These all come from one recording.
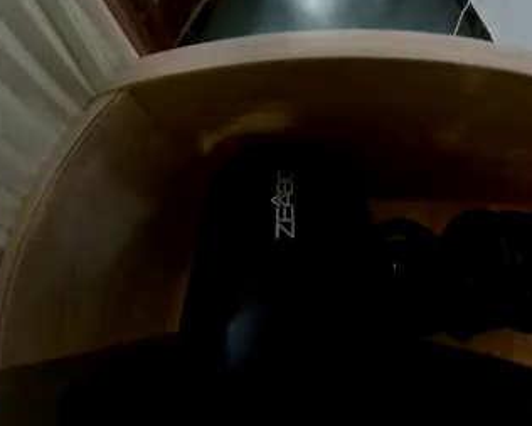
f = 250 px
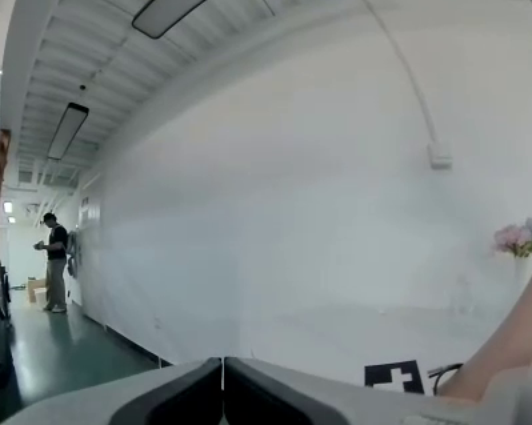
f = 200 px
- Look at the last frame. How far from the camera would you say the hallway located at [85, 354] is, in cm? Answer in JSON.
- {"result_cm": 110.6}
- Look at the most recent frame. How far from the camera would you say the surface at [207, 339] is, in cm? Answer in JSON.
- {"result_cm": 106.6}
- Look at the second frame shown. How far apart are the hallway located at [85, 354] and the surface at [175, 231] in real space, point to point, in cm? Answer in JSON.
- {"result_cm": 158.8}
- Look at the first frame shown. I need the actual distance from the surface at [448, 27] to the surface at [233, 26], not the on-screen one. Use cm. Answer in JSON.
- {"result_cm": 107.3}
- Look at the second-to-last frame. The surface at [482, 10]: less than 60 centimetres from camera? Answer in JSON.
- {"result": false}
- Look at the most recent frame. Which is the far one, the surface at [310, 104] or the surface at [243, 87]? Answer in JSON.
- {"result": "surface at [243, 87]"}
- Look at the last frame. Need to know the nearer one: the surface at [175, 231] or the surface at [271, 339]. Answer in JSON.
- {"result": "surface at [271, 339]"}
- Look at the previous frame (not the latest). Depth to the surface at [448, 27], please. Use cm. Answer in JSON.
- {"result_cm": 89.2}
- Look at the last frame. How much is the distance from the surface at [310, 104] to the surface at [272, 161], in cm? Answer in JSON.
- {"result_cm": 35.7}
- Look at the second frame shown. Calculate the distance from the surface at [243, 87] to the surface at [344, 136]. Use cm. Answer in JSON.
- {"result_cm": 73.3}
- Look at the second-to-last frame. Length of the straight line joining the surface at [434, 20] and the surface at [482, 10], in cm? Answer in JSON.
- {"result_cm": 23.9}
